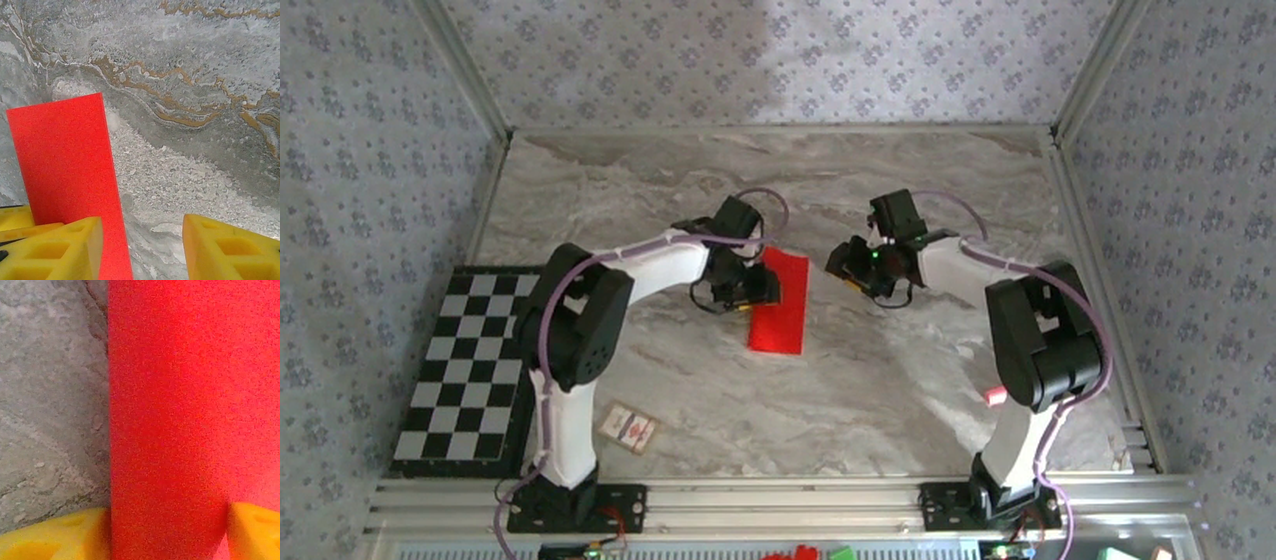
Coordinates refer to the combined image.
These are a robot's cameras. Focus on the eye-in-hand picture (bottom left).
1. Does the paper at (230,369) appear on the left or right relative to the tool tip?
right
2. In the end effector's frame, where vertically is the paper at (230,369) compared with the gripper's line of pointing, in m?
up by 0.046 meters
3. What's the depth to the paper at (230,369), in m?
0.077 meters
